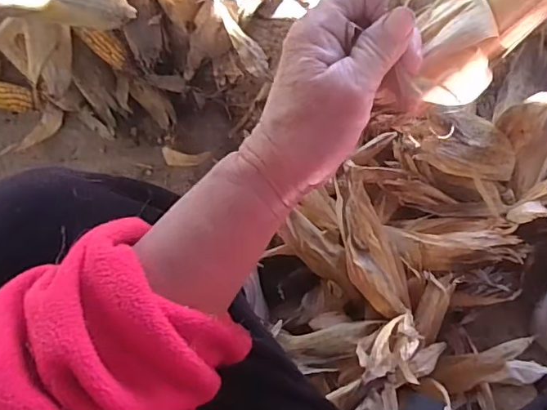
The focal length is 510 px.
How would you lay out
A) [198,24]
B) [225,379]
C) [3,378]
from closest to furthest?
[3,378], [225,379], [198,24]

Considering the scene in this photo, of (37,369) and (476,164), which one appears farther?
(476,164)

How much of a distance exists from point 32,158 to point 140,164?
0.201m

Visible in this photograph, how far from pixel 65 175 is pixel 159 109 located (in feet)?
1.522

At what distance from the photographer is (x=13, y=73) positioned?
0.903 meters

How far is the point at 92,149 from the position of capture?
87.4cm

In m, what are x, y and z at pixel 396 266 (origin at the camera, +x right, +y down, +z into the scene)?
(0.150, 0.073, 0.590)

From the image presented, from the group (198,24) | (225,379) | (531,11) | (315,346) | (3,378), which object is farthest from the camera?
(198,24)

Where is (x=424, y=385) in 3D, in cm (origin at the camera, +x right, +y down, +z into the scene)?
(18.0, 21.2, 58.1)

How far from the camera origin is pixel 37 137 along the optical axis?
88.7 cm

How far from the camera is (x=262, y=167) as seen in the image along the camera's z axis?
261mm

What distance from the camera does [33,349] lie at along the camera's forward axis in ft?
0.804

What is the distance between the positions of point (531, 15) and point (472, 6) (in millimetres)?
34

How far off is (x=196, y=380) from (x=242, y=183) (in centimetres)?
10.4

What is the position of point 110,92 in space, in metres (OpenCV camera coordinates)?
(-0.242, -0.173, 0.810)

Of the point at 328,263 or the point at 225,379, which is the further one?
the point at 328,263

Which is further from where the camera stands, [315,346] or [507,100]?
[507,100]

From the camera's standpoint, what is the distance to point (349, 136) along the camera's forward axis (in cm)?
25.8

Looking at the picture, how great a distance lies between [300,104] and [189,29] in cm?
56.4

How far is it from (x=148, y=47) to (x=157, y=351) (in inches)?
23.77

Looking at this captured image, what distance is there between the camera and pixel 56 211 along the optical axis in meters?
0.319

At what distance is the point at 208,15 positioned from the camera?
2.468 ft

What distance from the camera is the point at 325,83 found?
0.801 feet
